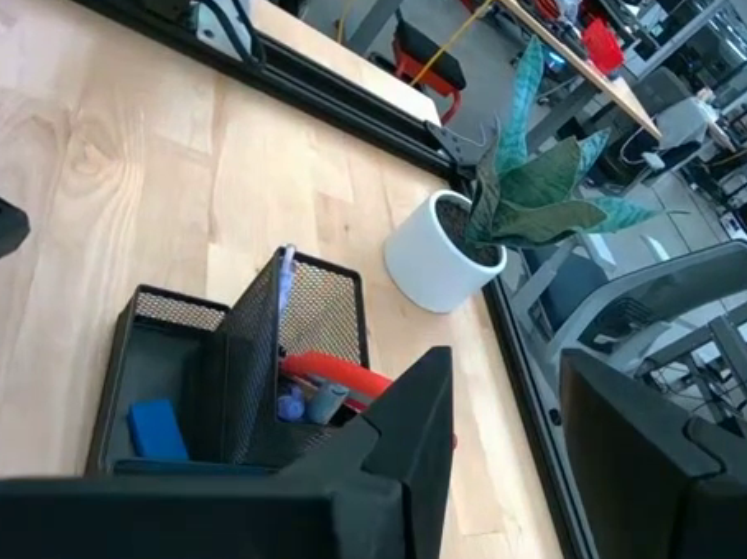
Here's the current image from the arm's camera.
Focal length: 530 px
Does a push to the right in the image carry the potted plant toward or away from the small blue block located at [158, 441]? Format: JSON Answer: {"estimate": "away from"}
Suppose a radar at the camera lens pinged once. Would the echo off the potted plant arrive before the echo off the small blue block located at [158, 441]? Format: JSON Answer: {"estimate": "no"}
From the camera's view, which of right or left makes the statement 'the potted plant lies to the ___ of the small blue block located at [158, 441]' true? Format: JSON Answer: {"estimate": "right"}
Treating the picture as a map oriented with south at the top, which is further south: the potted plant or the small blue block located at [158, 441]? Format: JSON Answer: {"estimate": "the potted plant"}
If the small blue block located at [158, 441] were moved to exactly where the potted plant is, would it look smaller in the photo? Format: JSON Answer: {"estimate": "yes"}
